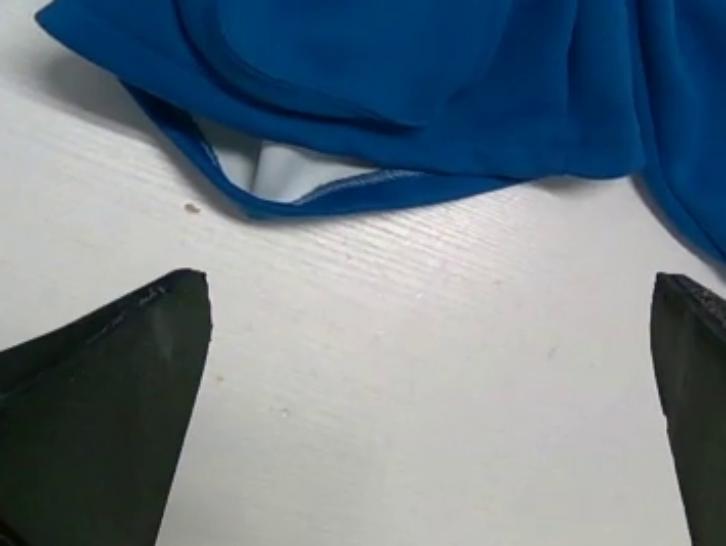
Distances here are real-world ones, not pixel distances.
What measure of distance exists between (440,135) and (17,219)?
7.59 inches

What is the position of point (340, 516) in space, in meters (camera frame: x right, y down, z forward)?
(-0.010, 0.116, 0.402)

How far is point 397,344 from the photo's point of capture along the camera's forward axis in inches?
16.02

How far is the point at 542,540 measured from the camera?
0.430 meters

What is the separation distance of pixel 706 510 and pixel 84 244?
31.0cm

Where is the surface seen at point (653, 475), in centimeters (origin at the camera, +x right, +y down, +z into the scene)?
(16.4, 11.4, 44.6)

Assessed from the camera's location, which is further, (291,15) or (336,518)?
(336,518)

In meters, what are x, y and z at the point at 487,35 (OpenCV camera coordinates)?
(0.058, -0.111, 0.364)

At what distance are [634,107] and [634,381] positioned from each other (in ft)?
0.501

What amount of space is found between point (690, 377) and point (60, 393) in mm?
89

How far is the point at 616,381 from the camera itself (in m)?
0.439

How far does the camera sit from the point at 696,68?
0.412 m

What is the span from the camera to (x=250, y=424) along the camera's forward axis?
390 millimetres

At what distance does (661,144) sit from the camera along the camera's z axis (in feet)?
1.363

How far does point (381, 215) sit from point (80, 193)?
13.8cm

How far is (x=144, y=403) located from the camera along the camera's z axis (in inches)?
5.01

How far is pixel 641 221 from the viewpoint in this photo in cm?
44.1

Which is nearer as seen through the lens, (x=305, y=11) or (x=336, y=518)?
(x=305, y=11)

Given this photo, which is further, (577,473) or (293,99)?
(577,473)

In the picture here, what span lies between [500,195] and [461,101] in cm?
5.9

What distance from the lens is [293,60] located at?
1.136ft
